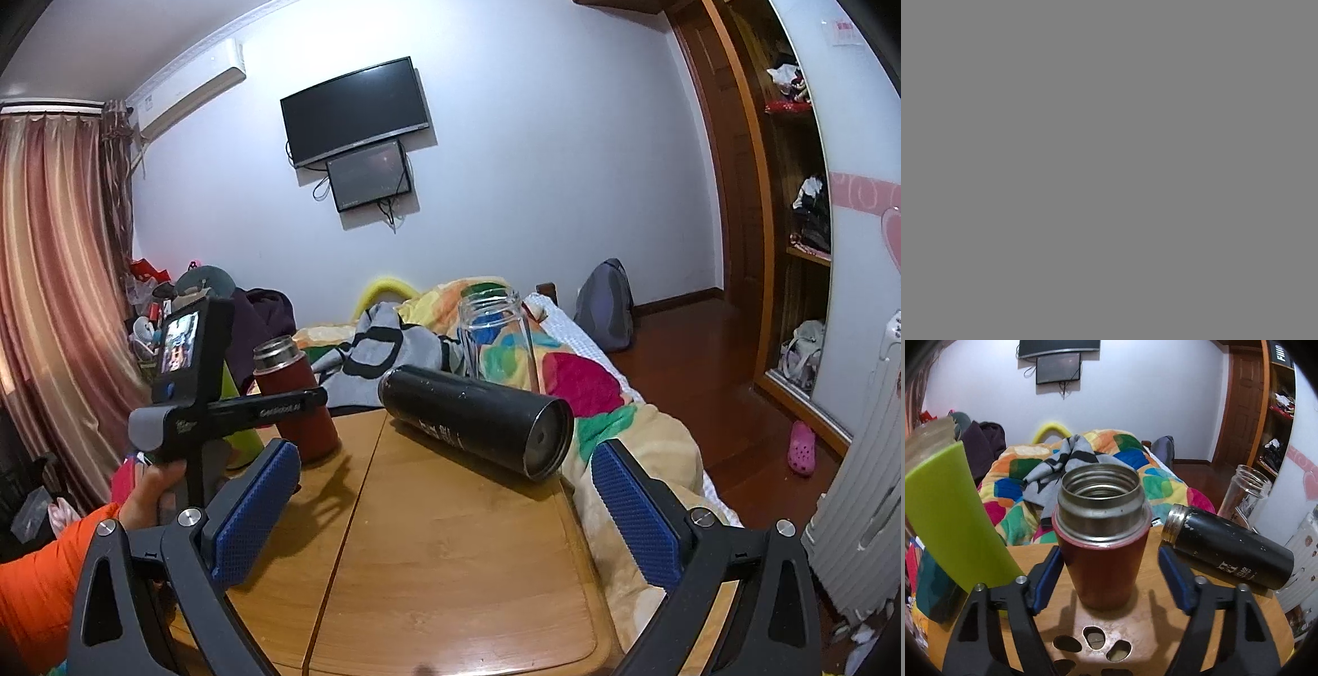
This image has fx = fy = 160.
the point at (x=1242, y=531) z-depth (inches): 5.5
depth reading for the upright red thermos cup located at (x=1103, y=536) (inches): 3.0
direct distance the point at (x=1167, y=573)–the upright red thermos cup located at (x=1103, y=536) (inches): 2.0
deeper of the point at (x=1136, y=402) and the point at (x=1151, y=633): point at (x=1136, y=402)
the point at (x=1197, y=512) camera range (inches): 6.7
